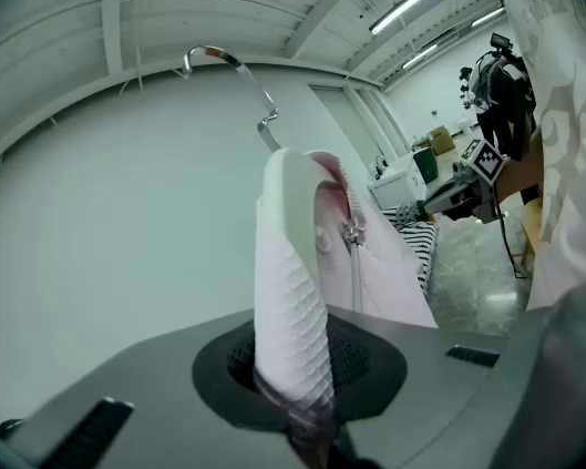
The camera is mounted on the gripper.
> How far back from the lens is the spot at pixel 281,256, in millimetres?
Approximately 90 mm.
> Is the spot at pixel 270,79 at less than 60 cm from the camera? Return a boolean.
False
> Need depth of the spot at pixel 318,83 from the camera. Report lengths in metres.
Approximately 2.021 m.
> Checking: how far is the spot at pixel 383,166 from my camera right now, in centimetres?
Approximately 209.8 cm.
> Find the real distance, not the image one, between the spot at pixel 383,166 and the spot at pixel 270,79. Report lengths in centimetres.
Approximately 183.8 cm.
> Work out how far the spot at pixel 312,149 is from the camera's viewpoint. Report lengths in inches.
Approximately 58.6 in.
